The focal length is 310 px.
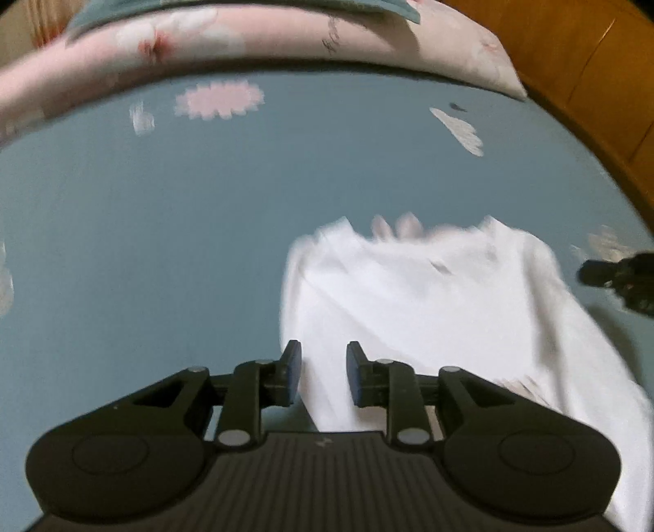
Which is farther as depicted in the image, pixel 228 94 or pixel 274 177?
pixel 228 94

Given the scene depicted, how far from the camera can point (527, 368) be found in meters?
0.205

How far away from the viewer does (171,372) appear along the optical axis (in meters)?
0.195

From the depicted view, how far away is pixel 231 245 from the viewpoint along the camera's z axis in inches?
10.25

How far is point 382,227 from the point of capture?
0.290m

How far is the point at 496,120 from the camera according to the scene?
49.6 cm

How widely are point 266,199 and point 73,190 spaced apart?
26.9 centimetres

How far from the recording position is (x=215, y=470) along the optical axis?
4.7cm

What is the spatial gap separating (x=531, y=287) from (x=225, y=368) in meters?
0.288

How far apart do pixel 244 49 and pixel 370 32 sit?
249 millimetres

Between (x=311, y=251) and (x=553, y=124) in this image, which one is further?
(x=553, y=124)

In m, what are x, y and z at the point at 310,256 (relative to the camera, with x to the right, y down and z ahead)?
(-0.012, -0.017, 0.256)

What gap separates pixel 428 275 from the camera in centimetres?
26.2

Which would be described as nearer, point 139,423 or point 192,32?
point 139,423

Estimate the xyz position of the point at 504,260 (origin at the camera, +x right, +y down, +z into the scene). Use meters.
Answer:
(0.185, -0.016, 0.275)

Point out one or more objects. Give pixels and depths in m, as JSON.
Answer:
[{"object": "blue-green bedsheet", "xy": [164, 229], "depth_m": 0.262}, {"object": "white T-shirt", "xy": [428, 294], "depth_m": 0.248}]

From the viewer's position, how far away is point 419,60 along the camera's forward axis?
0.521 metres

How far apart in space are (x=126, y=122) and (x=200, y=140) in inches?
6.90
